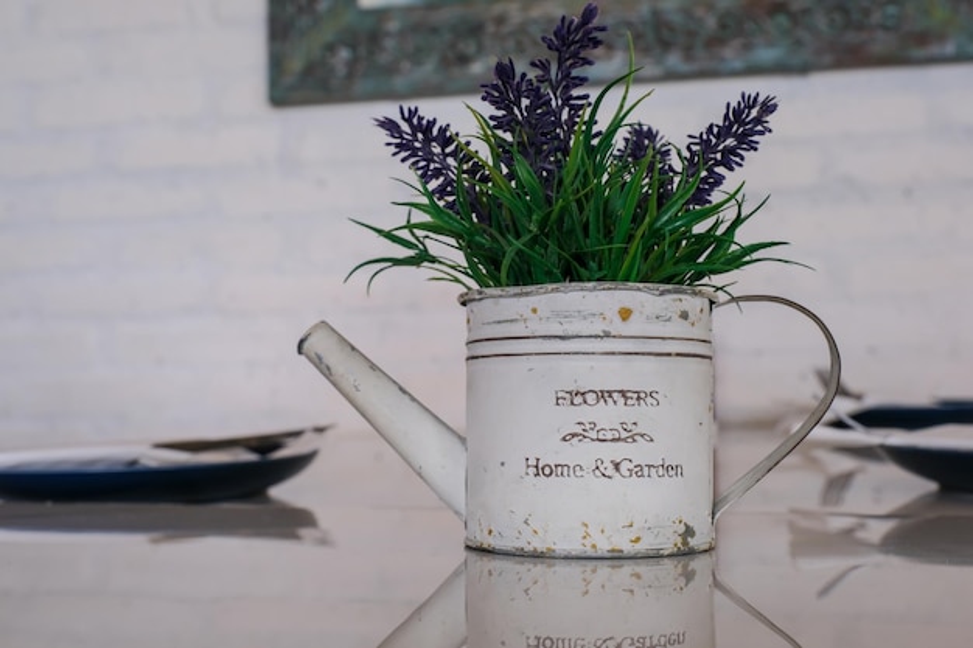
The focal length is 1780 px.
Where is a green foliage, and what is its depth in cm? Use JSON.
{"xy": [574, 216], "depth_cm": 77.7}
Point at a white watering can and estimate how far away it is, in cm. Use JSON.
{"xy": [574, 418], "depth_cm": 77.7}
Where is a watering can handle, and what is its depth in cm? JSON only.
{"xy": [807, 421], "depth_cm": 81.7}
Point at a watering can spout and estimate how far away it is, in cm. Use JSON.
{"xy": [392, 414], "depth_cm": 84.3}
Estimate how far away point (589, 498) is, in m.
0.77
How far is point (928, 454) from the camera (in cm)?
107.2
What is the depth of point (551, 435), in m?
0.78
